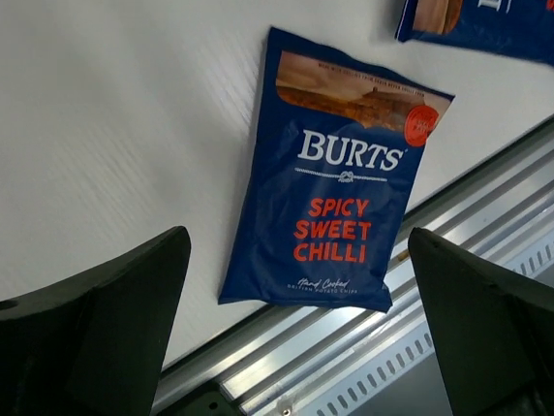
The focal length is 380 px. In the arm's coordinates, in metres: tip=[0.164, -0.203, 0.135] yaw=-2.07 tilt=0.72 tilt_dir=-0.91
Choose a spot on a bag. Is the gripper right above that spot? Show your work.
Bag: at (345, 124)
Spot straight below the gripper: (249, 181)
Error right in the picture ≈ 0.059 m
Error up in the picture ≈ 0.038 m
Picture right, in the arm's axes = (cos(yaw), sin(yaw)) = (cos(-2.07), sin(-2.07)) = (-0.479, -0.878)
Picture up, in the arm's axes = (-sin(yaw), cos(yaw)) = (0.878, -0.479)
Move = error right × picture right + error up × picture up = 0.059 × (-0.479, -0.878) + 0.038 × (0.878, -0.479) = (0.005, -0.070) m
Goal = tip + move = (0.164, -0.203) + (0.005, -0.070) = (0.169, -0.273) m
Distance to move = √(0.005² + (-0.070)²) = 0.070 m
Lined up (within 0.02 m)? 0.070 ≥ 0.02, so no
